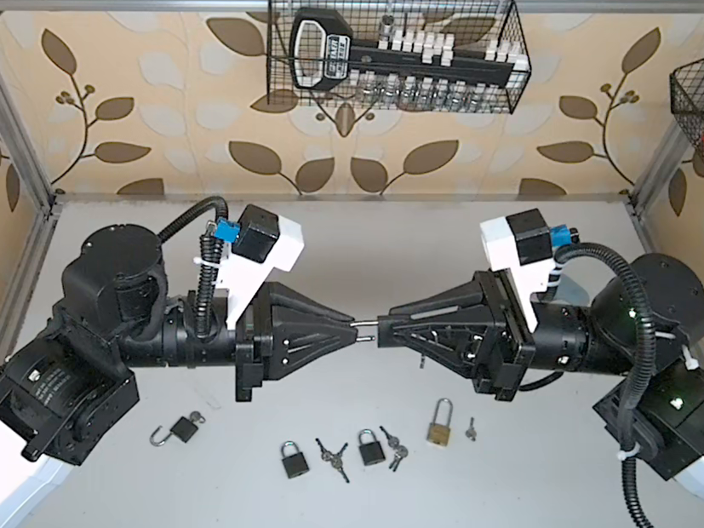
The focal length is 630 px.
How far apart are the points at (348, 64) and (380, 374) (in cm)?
51.1
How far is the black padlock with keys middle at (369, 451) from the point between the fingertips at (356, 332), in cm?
44.0
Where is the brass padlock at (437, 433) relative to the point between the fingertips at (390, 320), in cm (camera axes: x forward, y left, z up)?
39.6, -12.3, -20.3
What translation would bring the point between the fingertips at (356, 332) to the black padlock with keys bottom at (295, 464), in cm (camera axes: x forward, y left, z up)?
36.7, 5.6, -22.9
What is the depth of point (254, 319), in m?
0.482
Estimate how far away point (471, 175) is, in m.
1.234
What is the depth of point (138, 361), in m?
0.490
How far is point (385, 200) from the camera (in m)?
1.261
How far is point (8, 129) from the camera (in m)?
1.131
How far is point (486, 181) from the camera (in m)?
1.243
